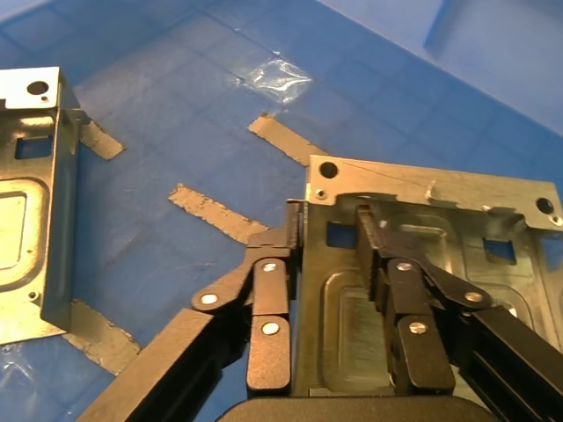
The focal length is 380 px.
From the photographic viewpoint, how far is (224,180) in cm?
22.6

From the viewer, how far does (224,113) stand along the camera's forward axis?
0.253m

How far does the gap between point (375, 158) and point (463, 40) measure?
11.6 cm

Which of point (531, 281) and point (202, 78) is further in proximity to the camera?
point (202, 78)

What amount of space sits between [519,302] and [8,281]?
22.1 centimetres

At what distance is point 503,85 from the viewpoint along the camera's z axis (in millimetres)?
268

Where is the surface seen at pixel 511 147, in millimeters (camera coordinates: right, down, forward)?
(160, -44, 255)

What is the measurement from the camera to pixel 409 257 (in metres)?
0.110

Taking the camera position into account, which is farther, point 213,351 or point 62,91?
point 62,91

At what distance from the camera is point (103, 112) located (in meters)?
0.244

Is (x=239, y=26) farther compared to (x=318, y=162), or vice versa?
(x=239, y=26)

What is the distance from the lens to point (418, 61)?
29.2cm

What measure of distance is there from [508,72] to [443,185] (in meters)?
0.166

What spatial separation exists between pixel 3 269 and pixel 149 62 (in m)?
0.159

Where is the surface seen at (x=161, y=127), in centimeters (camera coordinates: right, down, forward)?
(-7.3, -5.1, 24.2)

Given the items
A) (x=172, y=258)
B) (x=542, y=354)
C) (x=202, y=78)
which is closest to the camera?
(x=542, y=354)

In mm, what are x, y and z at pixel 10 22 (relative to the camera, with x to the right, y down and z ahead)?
(-184, -129, 275)

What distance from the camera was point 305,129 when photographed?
0.825 ft

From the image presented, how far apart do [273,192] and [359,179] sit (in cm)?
8.2

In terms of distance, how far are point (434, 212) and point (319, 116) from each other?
0.128m

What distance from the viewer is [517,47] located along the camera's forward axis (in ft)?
0.807

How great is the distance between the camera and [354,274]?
0.142m

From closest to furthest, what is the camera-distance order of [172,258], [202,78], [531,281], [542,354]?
[542,354], [531,281], [172,258], [202,78]
